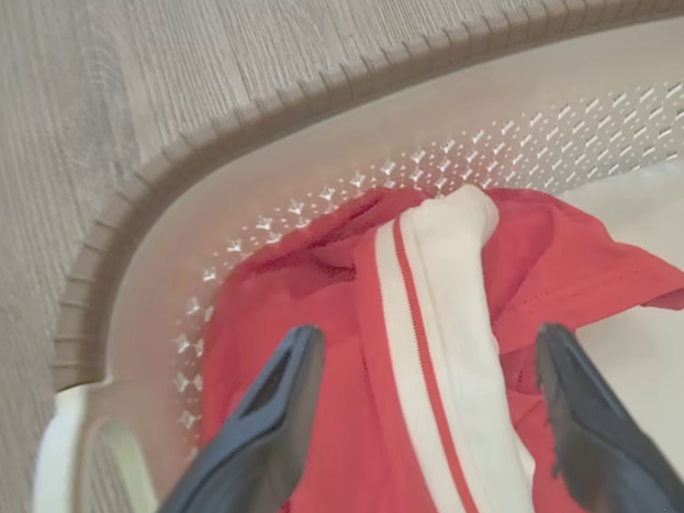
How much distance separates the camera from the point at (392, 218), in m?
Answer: Looks like 0.208 m.
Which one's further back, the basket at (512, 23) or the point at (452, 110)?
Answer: My answer is the point at (452, 110).
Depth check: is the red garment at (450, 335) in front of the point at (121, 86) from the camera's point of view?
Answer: Yes
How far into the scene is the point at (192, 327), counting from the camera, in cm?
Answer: Somewhere near 18.9 cm.
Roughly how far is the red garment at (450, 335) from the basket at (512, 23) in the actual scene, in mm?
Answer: About 98 mm, straight-line.
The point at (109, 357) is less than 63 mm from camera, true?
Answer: No
